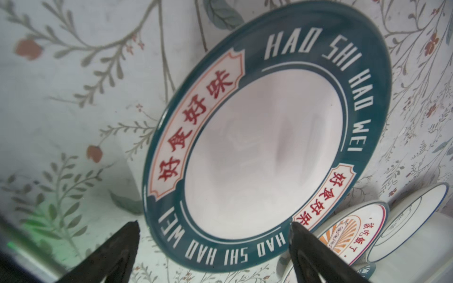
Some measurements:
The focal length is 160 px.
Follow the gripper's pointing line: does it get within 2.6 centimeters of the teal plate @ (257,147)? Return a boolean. False
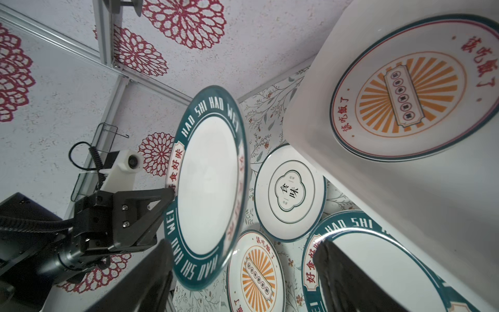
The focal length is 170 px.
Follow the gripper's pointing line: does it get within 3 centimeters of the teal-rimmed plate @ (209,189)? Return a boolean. False
